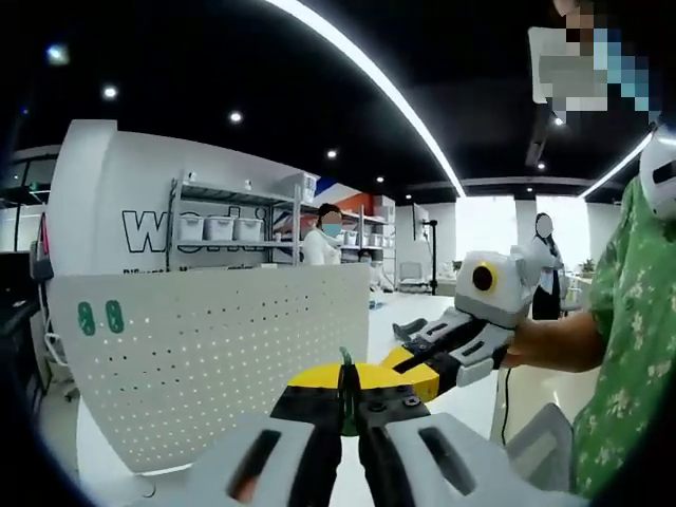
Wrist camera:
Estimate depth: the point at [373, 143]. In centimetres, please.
337.3 cm
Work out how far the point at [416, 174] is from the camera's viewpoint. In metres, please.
4.589 m
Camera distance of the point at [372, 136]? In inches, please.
124.9 in
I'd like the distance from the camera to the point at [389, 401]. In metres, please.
0.066 m
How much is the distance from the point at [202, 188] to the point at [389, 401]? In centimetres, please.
238.1 cm
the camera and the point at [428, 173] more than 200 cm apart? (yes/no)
yes
